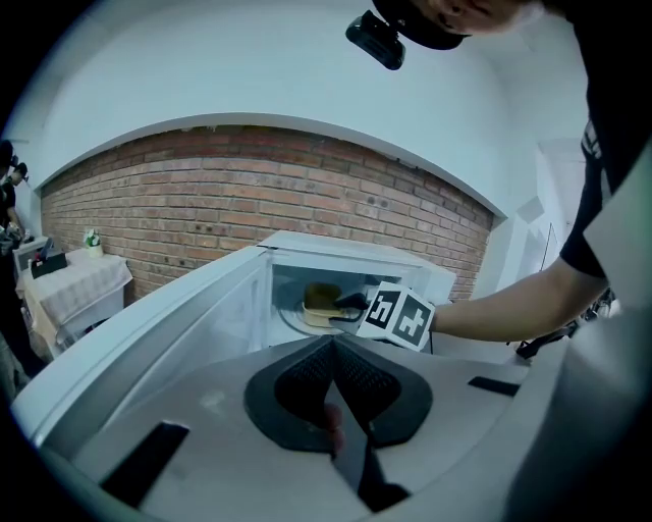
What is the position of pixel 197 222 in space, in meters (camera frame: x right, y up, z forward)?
(-0.583, 0.169, 0.556)

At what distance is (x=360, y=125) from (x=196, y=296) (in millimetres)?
661

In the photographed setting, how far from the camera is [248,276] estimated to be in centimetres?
18.4

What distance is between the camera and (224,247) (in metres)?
0.61

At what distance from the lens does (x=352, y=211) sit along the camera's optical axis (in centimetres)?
66.7

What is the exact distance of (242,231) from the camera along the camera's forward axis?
1.999 feet

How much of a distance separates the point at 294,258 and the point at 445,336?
0.59 m

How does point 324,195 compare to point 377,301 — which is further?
point 324,195

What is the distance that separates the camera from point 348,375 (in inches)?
3.25

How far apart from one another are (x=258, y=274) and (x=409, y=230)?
762mm

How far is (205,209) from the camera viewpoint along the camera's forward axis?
549 mm

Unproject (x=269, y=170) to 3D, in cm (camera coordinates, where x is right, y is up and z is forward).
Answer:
(-24.0, 36.9, 55.9)

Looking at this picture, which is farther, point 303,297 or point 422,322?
point 303,297

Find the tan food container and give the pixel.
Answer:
(319, 300)

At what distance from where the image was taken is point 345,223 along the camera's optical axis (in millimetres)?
678

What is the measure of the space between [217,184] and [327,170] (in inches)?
18.65

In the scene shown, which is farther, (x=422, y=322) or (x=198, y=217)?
(x=198, y=217)

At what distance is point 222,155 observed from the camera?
49.9 cm
